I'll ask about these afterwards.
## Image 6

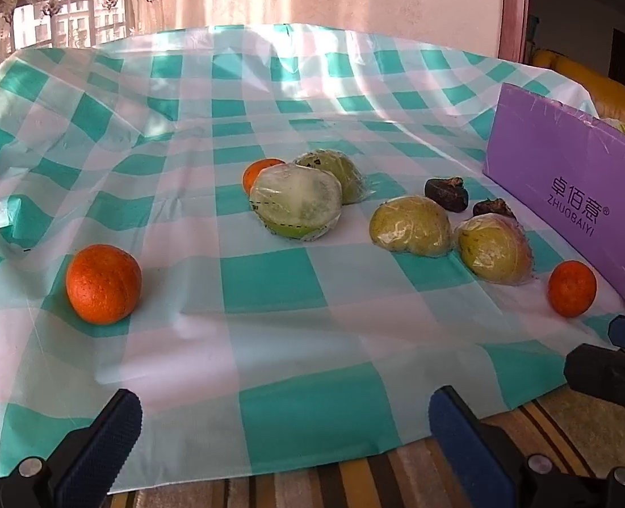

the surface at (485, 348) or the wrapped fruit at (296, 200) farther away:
wrapped fruit at (296, 200)
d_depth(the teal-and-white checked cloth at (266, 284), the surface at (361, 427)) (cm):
8.3
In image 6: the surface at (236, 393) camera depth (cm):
13.6
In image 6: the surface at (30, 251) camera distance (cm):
22.0
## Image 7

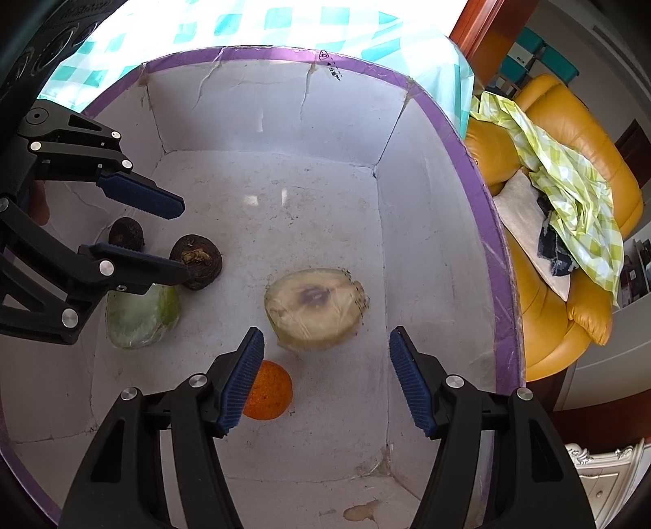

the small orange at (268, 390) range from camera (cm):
12.3
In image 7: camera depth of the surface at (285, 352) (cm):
16.8
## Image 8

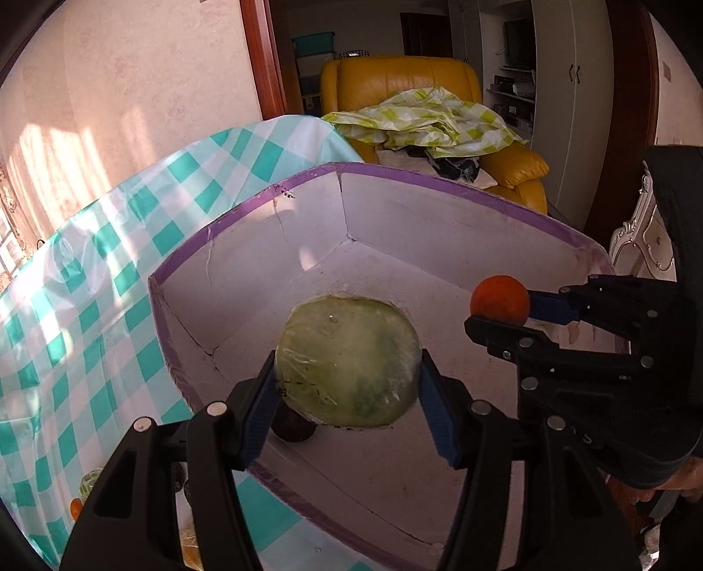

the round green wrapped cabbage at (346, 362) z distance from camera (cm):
10.4
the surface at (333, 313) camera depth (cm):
11.1
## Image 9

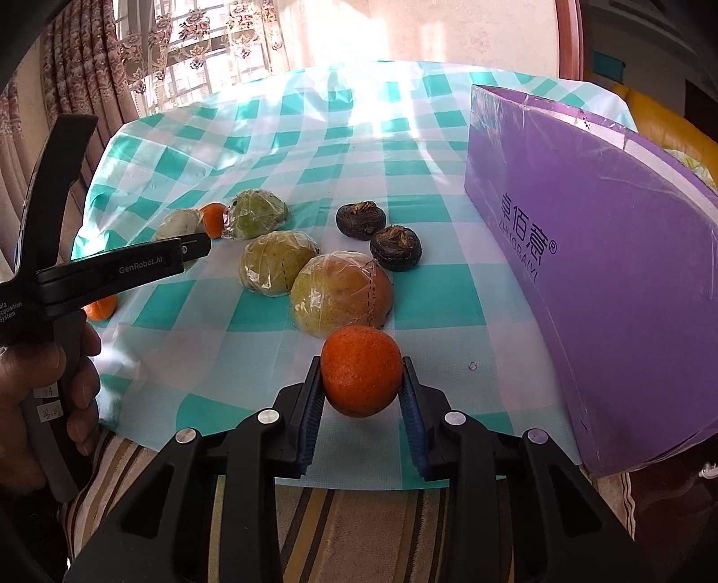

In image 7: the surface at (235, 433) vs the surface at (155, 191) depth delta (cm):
2.2
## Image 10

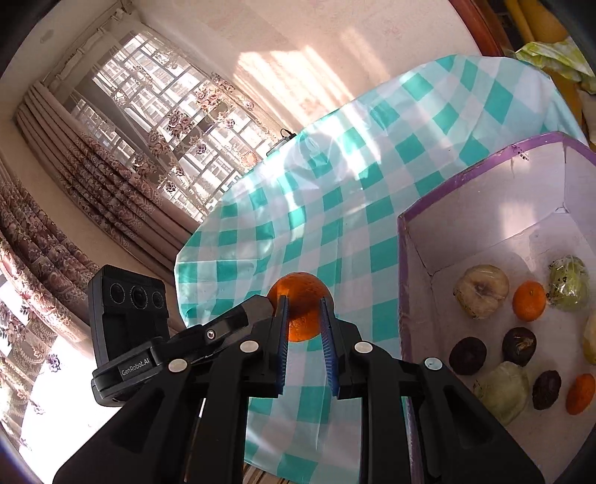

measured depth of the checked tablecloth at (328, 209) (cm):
55.6
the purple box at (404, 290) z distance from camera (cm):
16.8
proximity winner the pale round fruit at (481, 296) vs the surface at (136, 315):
surface at (136, 315)
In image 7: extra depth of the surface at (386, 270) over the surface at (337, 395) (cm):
4.5
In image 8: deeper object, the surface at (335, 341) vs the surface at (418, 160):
surface at (418, 160)
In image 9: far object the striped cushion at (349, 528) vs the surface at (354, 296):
surface at (354, 296)
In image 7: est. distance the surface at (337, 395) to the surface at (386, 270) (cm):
10.8
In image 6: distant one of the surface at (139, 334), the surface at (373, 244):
surface at (373, 244)
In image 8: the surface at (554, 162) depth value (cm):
136.8
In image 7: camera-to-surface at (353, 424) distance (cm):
15.5
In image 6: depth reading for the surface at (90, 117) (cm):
36.8
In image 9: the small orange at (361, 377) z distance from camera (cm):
9.5
